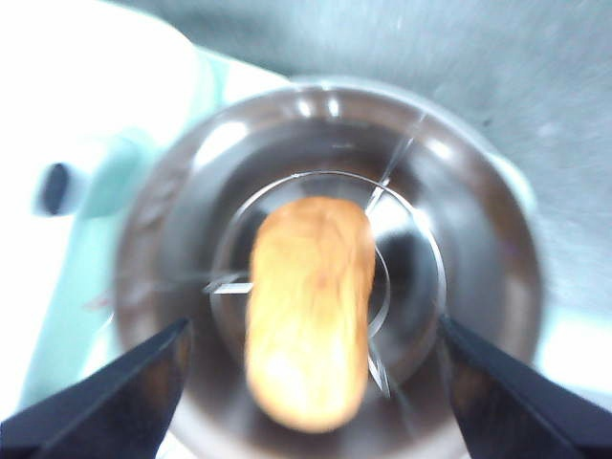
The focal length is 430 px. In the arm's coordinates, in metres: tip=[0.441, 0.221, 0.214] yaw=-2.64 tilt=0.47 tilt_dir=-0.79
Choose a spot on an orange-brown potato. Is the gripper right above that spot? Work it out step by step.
Orange-brown potato: pixel (309, 311)
Where the gripper would land: (329, 315)
Offset right in the image ~ -0.008 m
Offset up in the image ~ 0.002 m
Image right, in the arm's axes = (cos(yaw), sin(yaw)) = (cos(-2.64), sin(-2.64)) = (-0.877, -0.481)
Image up, in the arm's axes = (-sin(yaw), cos(yaw)) = (0.481, -0.877)
Move = offset right * image right + offset up * image up = -0.008 * (-0.877, -0.481) + 0.002 * (0.481, -0.877) = (0.008, 0.002) m
Goal = tip + move = (0.441, 0.221) + (0.008, 0.002) = (0.449, 0.223) m
Length of the move = sqrt(0.008**2 + 0.002**2) = 0.008 m
Lined up (within 0.02 m)? 0.008 < 0.02, so yes
